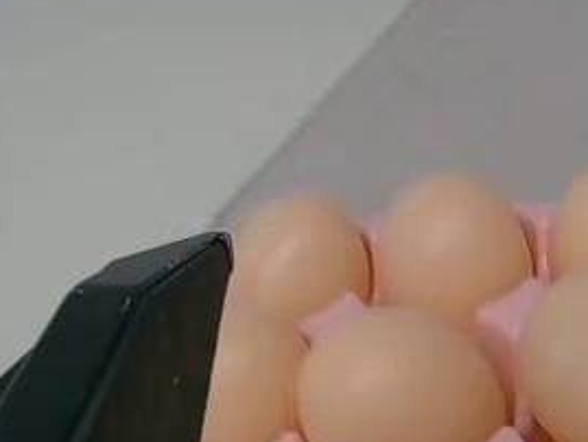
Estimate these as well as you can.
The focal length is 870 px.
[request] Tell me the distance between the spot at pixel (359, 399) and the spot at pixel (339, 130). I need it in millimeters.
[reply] Roughly 199 millimeters in a straight line.
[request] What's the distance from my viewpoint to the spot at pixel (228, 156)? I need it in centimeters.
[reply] Looks like 36.2 centimeters.
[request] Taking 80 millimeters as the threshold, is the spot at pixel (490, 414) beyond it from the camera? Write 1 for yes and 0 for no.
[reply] 1
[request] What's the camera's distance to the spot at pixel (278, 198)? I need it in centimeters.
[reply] The depth is 32.3 centimeters.
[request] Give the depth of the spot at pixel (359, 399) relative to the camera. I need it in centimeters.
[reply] That's 16.3 centimeters.
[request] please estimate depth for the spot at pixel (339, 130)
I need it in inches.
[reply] Estimated at 13.7 inches.
